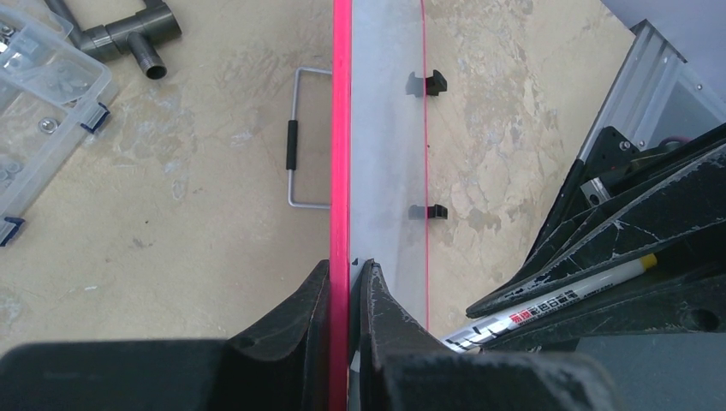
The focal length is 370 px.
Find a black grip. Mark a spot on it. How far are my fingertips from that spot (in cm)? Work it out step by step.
Where the fingertips would meet: pixel (348, 269), depth ≈ 14.8 cm
Black grip: pixel (291, 164), depth ≈ 38.3 cm
Forward = object depth - fingertip depth = 38.3 - 14.8 = 23.5 cm
Right of the fingertips ≈ -7.3 cm
Down from the fingertips ≈ -7.0 cm
Straight-line distance = sqrt(forward^2 + right^2 + down^2) = sqrt(23.5^2 + (-7.3)^2 + (-7.0)^2) = 25.6 cm
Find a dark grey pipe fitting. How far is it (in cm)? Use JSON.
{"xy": [147, 29], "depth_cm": 33.9}
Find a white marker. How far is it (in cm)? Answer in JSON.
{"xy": [492, 325], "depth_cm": 16.1}
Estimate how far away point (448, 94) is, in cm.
45.2
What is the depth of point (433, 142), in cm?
43.9
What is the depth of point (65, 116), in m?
0.327
